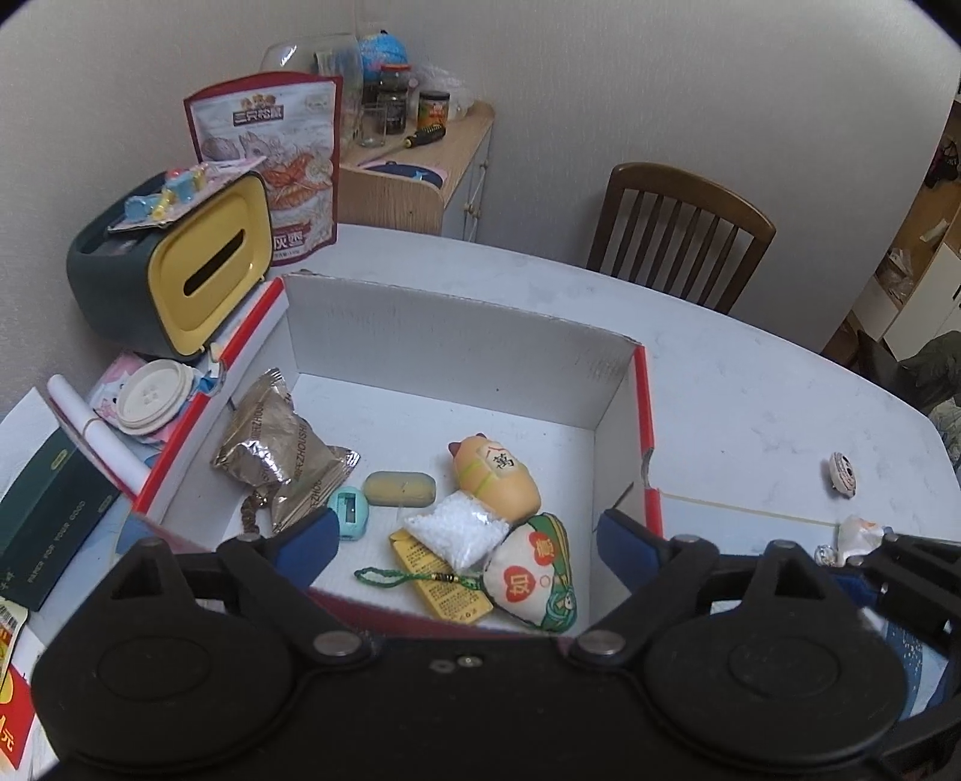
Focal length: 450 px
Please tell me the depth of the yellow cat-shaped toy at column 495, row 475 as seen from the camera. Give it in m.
0.30
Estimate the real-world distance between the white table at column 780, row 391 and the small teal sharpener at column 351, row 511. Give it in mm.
520
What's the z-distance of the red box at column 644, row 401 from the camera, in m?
0.28
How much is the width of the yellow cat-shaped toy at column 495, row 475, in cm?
4
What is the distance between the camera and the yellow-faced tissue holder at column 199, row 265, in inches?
13
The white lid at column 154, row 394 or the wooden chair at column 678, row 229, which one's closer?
white lid
